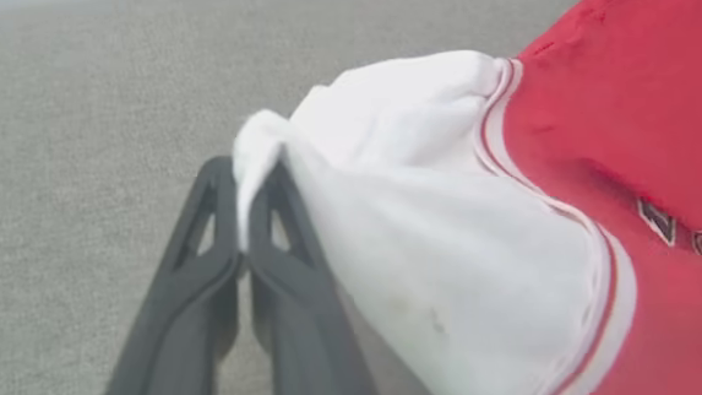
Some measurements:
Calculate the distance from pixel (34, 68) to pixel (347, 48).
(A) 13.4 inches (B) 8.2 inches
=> (B) 8.2 inches
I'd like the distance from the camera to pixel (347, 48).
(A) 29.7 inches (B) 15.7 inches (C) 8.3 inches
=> (B) 15.7 inches
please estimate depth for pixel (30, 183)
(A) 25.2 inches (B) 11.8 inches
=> (B) 11.8 inches
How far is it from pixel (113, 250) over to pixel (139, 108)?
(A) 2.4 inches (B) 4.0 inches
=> (B) 4.0 inches
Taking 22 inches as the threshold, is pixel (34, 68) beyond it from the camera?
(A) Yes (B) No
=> (B) No
